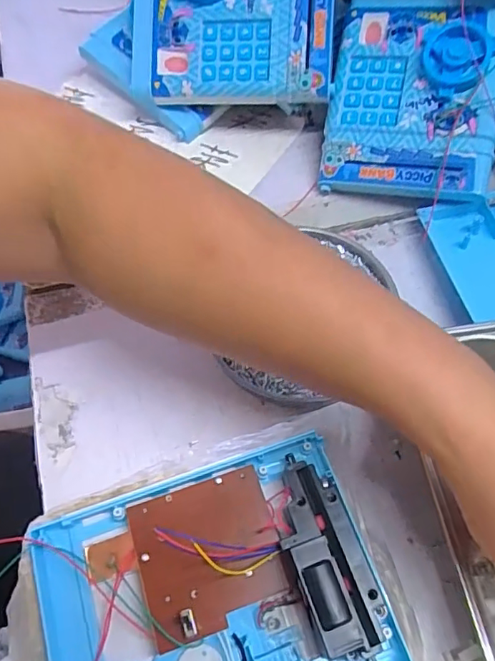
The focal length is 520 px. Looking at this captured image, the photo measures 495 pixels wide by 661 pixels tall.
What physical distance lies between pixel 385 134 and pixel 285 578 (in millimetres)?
326

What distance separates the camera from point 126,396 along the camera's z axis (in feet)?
1.180

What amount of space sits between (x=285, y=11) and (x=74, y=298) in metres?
0.271

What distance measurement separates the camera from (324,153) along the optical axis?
42.3 cm

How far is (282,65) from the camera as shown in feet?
1.368

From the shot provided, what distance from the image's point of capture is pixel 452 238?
1.306 ft

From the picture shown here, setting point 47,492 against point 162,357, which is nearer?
point 47,492

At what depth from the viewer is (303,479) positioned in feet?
0.903

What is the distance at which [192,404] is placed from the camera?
1.169 ft

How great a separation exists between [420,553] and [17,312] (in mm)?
964

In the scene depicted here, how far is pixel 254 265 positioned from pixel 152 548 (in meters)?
0.158

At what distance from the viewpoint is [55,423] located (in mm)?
348

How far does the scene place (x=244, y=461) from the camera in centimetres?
29.3

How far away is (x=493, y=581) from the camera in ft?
0.960

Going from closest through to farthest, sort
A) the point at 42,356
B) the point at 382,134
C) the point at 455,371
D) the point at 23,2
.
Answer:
the point at 455,371
the point at 42,356
the point at 382,134
the point at 23,2

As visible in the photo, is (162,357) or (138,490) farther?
(162,357)

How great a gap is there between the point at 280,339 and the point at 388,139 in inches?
10.27

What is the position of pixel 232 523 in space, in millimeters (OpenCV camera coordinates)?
(-8, 104, 277)

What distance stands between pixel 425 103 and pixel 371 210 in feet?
0.281

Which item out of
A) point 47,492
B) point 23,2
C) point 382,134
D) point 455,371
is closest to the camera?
point 455,371

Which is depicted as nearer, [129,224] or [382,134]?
[129,224]

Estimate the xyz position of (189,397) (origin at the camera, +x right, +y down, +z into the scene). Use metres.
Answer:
(-0.039, 0.046, 0.359)

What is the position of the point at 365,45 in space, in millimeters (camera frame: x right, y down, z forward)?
(92, -221, 415)
